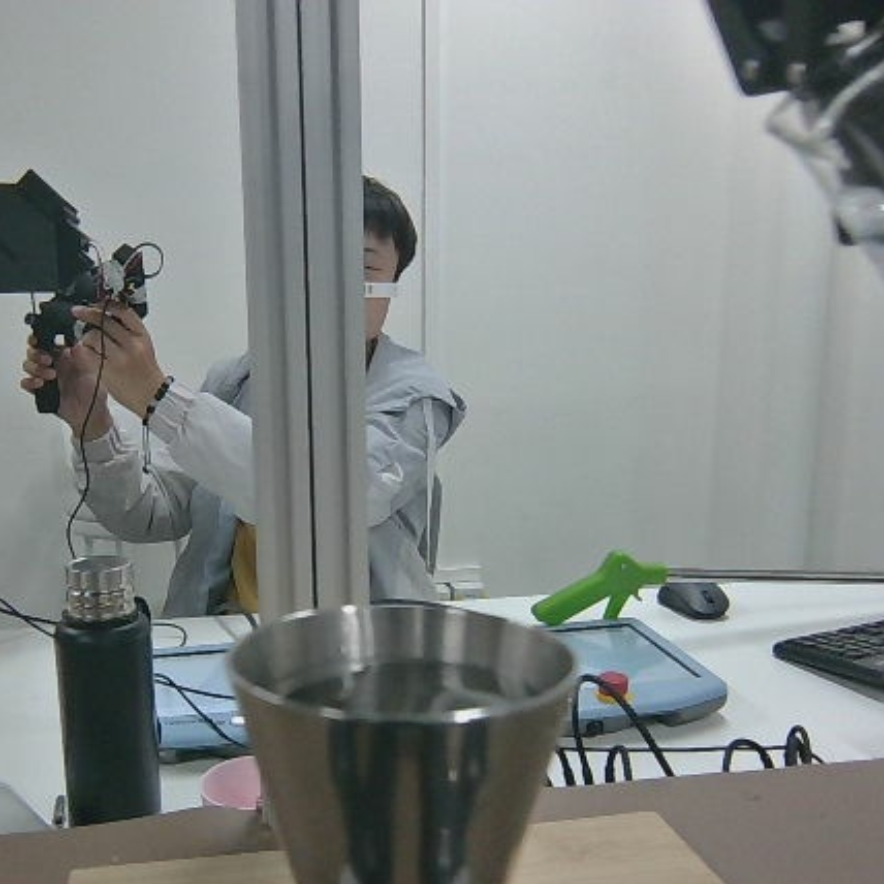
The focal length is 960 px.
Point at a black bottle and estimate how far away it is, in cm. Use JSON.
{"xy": [102, 639], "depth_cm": 68.6}
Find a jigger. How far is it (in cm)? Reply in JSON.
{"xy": [403, 721], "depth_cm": 15.0}
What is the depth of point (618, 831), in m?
0.534
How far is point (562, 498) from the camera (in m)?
2.659
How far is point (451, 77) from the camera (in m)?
2.385
